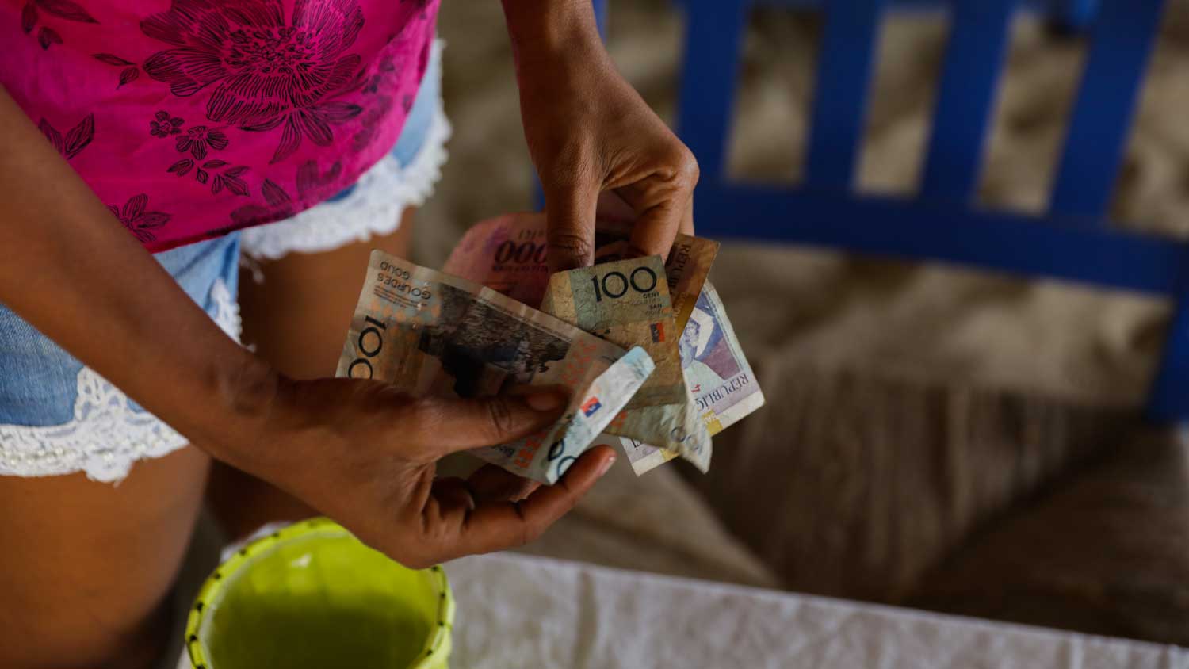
- the fan of banknotes near (566, 338) observed depth: 715 mm
- longest side of the fan of banknotes near (566, 338): 185 mm
